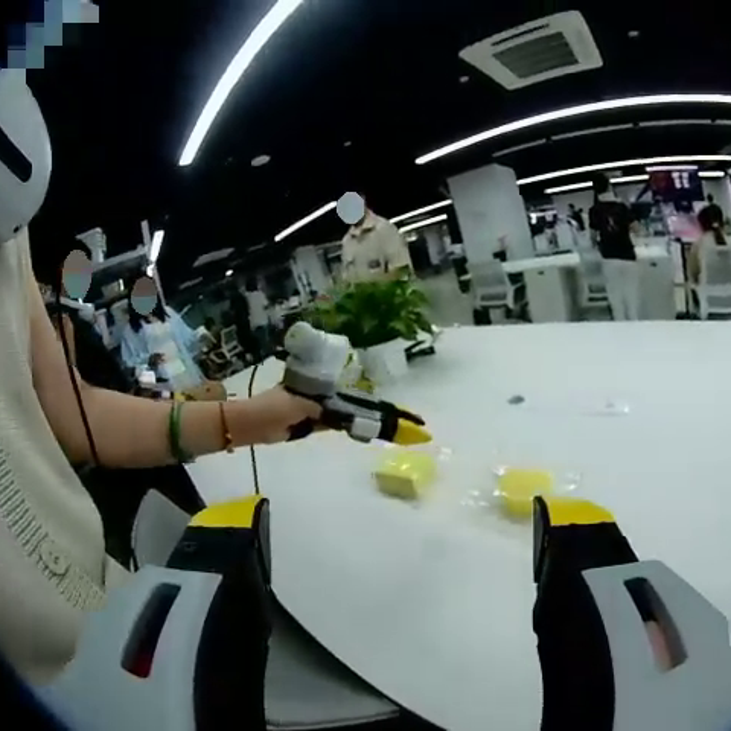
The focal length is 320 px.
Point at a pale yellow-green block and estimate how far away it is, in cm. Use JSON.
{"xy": [405, 471], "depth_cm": 49.1}
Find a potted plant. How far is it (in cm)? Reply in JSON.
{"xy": [378, 316], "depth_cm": 92.3}
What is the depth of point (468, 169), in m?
5.211
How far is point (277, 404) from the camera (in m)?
0.331
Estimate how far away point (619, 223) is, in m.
2.081
